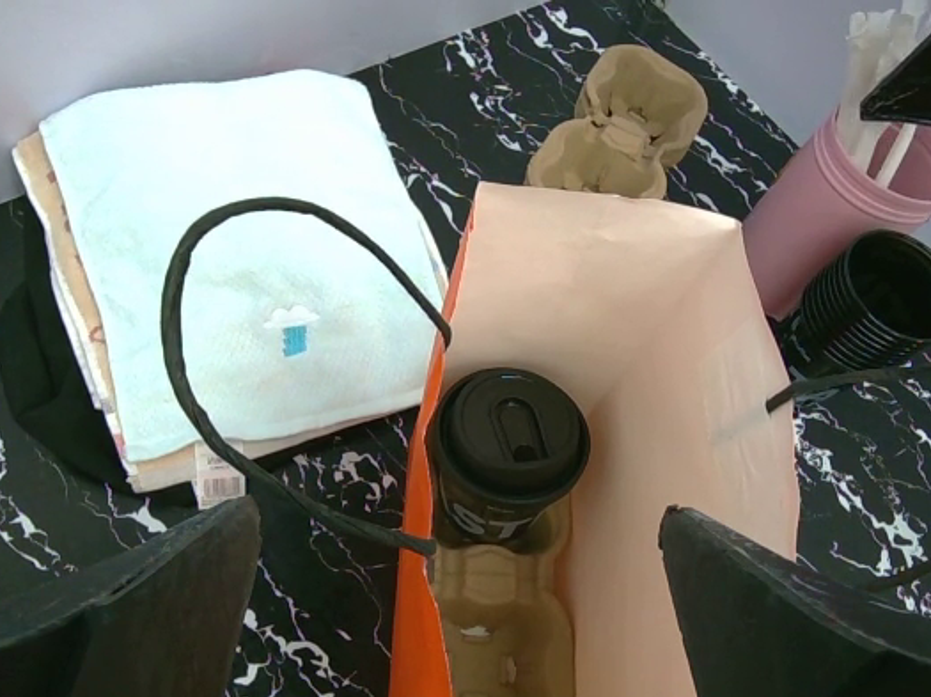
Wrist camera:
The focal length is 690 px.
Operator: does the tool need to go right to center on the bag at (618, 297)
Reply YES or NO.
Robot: YES
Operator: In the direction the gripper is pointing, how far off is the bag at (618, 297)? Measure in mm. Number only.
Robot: 184
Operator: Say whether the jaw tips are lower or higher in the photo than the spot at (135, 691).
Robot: higher
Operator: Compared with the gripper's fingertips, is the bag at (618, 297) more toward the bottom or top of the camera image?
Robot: top
